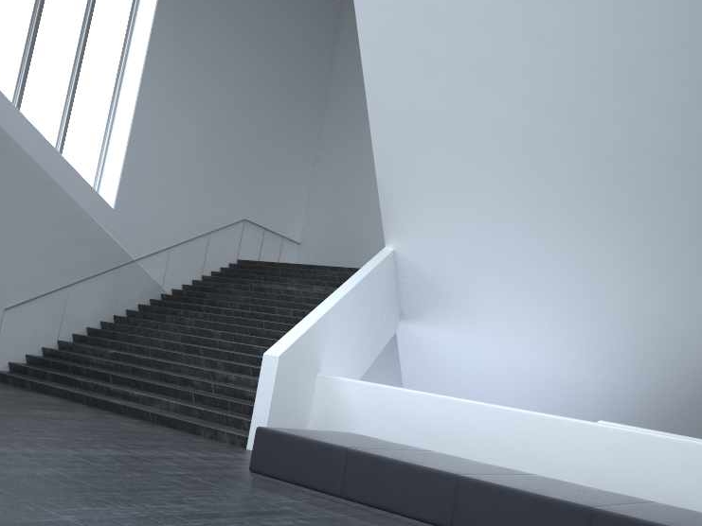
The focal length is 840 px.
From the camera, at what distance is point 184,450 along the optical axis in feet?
32.5

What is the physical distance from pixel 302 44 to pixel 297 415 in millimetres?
15075

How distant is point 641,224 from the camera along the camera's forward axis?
461 inches

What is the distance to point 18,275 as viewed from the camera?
1569 cm

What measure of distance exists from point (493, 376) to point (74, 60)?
10.7 meters

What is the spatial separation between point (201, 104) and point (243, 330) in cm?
673

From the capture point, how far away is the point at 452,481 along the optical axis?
6778 millimetres

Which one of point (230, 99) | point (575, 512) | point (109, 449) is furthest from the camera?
point (230, 99)

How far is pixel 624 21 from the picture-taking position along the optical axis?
32.2 feet

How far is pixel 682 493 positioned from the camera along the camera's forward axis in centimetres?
923

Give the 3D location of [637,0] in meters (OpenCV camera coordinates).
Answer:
(3.29, -3.03, 9.54)

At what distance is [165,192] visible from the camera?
764 inches

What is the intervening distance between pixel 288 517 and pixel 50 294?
11.0m

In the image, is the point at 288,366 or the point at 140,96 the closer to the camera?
the point at 288,366

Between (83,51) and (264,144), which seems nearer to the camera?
(83,51)

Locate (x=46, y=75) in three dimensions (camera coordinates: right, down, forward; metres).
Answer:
(-5.94, -3.68, 16.59)

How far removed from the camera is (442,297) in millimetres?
16698

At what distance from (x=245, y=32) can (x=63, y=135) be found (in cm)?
660

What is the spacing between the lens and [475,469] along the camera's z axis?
740 centimetres

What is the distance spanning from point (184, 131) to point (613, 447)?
43.6 feet

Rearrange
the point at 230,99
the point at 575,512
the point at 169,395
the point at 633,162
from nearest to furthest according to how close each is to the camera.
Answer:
the point at 575,512 → the point at 633,162 → the point at 169,395 → the point at 230,99

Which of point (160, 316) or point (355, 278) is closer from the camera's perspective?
point (355, 278)

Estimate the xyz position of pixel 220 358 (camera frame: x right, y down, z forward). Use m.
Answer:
(-2.30, 1.68, 14.92)
